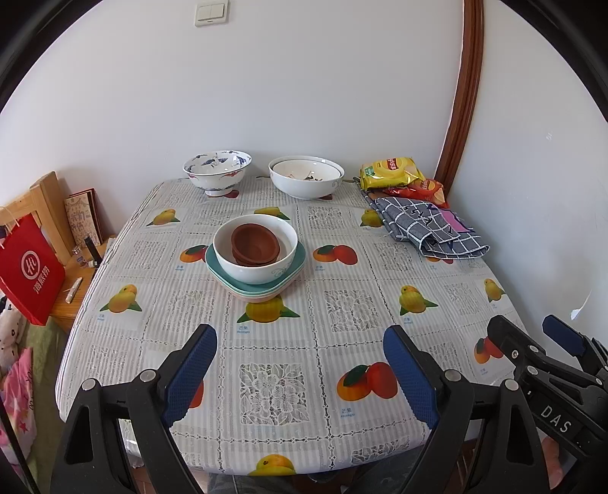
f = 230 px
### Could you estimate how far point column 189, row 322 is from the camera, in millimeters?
300 millimeters

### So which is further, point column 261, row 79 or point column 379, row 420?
point column 261, row 79

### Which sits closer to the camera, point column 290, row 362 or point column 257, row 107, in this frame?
point column 290, row 362

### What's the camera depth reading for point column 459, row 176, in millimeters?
654 millimeters

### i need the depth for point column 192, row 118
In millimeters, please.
516 millimeters

